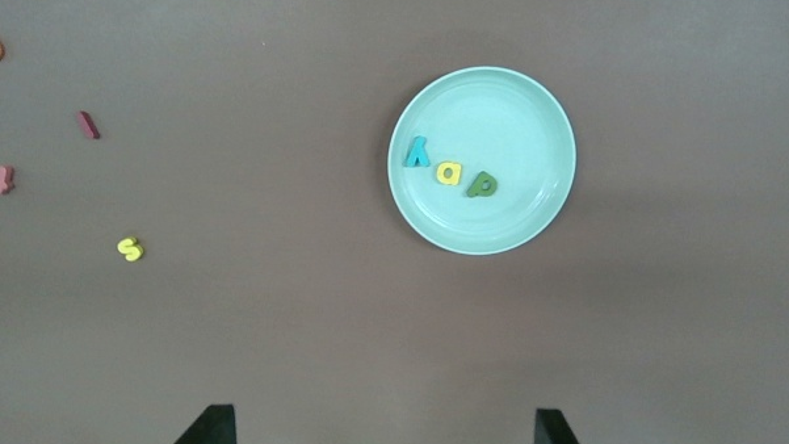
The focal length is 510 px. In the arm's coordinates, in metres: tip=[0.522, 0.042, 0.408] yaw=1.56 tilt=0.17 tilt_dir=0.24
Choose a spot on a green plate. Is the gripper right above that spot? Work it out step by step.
Green plate: at (515, 114)
Where the gripper would land: (393, 189)
Error right in the image ≈ 0.130 m
Error up in the image ≈ 0.074 m
Image right, in the arm's axes = (cos(yaw), sin(yaw)) = (cos(1.56), sin(1.56)) = (0.011, 1.000)
Image up, in the arm's axes = (-sin(yaw), cos(yaw)) = (-1.000, 0.011)
Move = error right * image right + error up * image up = 0.130 * (0.011, 1.000) + 0.074 * (-1.000, 0.011) = (-0.073, 0.131) m
Goal = tip + move = (0.522, 0.042) + (-0.073, 0.131) = (0.449, 0.173) m
Length of the move = sqrt((-0.073)^2 + 0.131^2) = 0.150 m
Lined up (within 0.02 m)? 0.150 >= 0.02, so no
